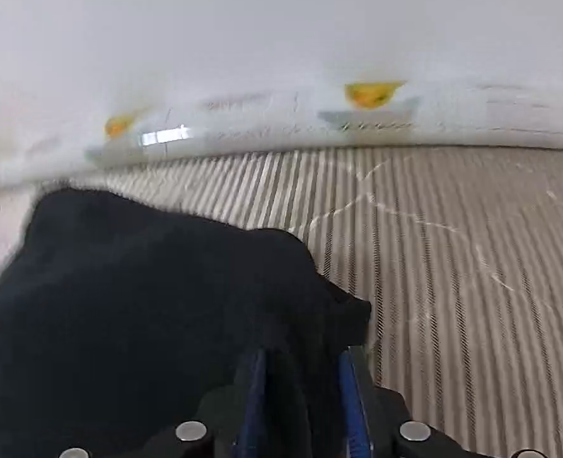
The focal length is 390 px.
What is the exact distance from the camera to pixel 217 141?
33.2 centimetres

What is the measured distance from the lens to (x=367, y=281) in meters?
0.225

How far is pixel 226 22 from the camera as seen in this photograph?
0.319 m

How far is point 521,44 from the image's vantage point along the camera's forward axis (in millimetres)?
276

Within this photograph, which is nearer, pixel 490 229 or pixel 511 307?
pixel 511 307

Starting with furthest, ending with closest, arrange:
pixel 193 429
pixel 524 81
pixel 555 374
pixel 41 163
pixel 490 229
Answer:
pixel 41 163 > pixel 524 81 > pixel 490 229 > pixel 555 374 > pixel 193 429

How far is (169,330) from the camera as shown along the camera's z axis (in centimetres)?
13.4

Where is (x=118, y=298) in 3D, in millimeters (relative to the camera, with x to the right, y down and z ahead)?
(-64, 26, 142)

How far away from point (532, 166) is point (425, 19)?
156 mm

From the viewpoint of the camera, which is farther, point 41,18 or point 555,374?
point 41,18

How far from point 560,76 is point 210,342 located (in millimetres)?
377

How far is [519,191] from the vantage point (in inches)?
10.26

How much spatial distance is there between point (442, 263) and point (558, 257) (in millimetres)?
87

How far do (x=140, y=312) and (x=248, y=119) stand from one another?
0.228m

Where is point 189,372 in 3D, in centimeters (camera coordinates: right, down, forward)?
(-3.2, 4.8, 12.4)

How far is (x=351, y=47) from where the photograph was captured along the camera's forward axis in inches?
12.24

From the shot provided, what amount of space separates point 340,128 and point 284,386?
242mm

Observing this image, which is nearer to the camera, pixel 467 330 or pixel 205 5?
pixel 467 330

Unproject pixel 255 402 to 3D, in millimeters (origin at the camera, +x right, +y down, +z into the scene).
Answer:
(-7, 40, 85)

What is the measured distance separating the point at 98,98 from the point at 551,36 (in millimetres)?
455

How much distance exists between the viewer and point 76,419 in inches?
4.61

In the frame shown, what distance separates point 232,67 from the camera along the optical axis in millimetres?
338

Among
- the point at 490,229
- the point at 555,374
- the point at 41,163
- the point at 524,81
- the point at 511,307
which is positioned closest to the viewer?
the point at 555,374
